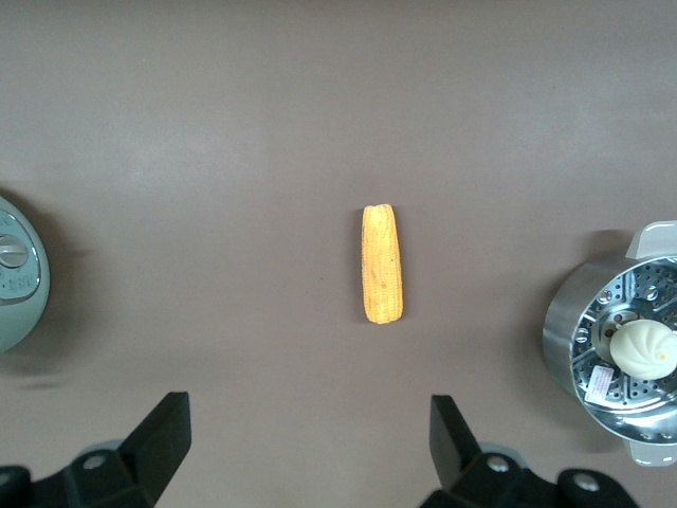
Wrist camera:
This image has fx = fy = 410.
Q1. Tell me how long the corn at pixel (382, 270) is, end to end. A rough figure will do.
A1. That's around 15 centimeters.

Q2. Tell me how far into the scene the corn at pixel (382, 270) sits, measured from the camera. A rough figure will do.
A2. Roughly 52 centimeters from the viewpoint.

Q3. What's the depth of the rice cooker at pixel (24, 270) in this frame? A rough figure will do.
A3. That's 51 centimeters.

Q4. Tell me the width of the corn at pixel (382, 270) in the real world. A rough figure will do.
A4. Close to 5 centimeters.

